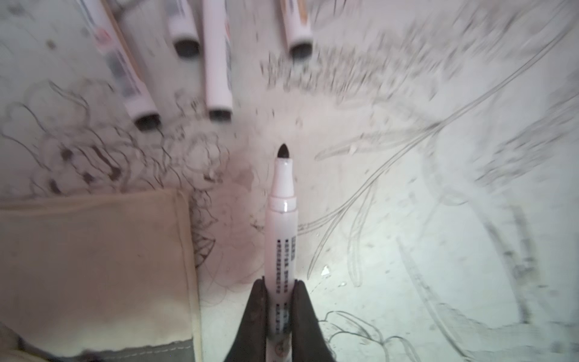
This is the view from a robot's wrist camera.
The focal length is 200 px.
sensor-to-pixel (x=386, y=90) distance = 13 centimetres
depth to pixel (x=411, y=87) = 13 centimetres
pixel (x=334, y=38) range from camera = 12 centimetres
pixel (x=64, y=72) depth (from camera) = 12 centimetres
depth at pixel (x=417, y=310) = 14 centimetres
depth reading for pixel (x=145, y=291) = 12 centimetres
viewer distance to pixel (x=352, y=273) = 13 centimetres
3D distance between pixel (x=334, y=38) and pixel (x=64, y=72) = 16 centimetres
